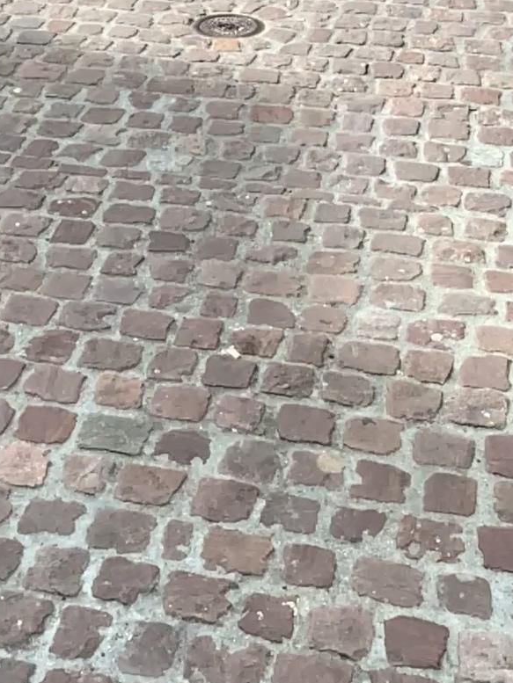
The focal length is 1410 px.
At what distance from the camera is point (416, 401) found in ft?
8.05

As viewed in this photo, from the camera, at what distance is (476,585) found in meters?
2.06

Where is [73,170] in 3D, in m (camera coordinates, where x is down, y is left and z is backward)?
(-0.39, 0.41, -3.15)

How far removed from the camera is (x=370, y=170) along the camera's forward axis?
10.6 feet

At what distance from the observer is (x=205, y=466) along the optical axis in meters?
2.26

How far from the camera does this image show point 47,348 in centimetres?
253

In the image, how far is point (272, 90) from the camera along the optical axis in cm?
358

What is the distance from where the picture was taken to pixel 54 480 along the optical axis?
7.25 feet

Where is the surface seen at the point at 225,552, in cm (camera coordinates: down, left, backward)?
(31, 5, -209)

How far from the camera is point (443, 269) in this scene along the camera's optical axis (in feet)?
9.35

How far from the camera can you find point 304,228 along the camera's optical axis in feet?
9.72
